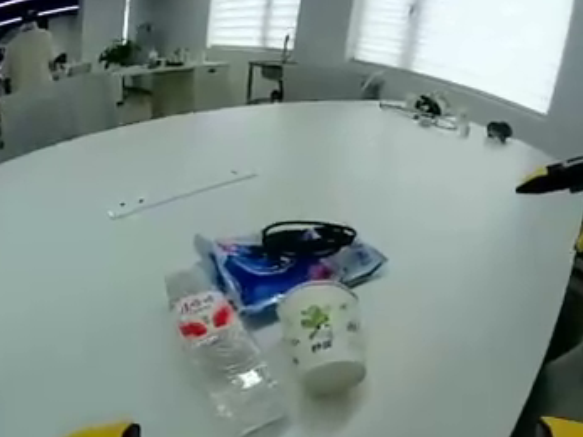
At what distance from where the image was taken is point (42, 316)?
31.9 cm

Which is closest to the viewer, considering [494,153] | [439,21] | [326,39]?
[494,153]

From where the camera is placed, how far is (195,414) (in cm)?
24.7

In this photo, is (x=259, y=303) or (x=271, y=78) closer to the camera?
(x=259, y=303)

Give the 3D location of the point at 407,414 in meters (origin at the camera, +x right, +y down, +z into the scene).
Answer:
(0.096, 0.164, 0.255)

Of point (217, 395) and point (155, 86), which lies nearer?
point (217, 395)

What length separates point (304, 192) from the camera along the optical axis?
2.090ft

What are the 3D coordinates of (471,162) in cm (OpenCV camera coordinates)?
(55.2, -19.3, 100.2)

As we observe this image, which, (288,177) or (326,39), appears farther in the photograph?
(326,39)

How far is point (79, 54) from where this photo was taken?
4456 mm

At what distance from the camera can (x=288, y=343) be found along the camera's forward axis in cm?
28.6

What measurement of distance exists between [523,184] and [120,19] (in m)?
6.621

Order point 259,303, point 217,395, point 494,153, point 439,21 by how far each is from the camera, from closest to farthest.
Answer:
point 217,395
point 259,303
point 494,153
point 439,21

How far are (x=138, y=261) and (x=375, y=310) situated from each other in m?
0.297

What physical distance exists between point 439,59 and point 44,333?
2758 millimetres

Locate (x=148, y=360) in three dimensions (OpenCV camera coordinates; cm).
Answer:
(-13.6, 12.5, 29.2)

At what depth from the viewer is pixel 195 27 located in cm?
441.9

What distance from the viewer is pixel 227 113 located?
1.183 meters

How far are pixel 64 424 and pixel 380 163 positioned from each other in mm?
801

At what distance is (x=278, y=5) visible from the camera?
10.926ft

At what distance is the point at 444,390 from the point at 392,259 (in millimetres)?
217

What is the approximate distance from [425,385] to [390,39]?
113.07 inches

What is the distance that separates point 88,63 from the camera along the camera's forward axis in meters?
3.465
